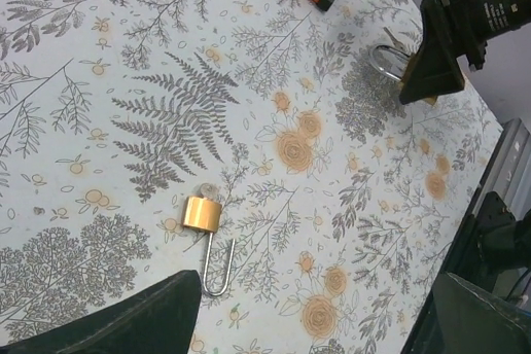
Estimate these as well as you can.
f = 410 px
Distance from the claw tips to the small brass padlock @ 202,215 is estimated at 0.214 m.
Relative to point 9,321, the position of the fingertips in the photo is higher.
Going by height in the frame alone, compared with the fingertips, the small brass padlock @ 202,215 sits higher.
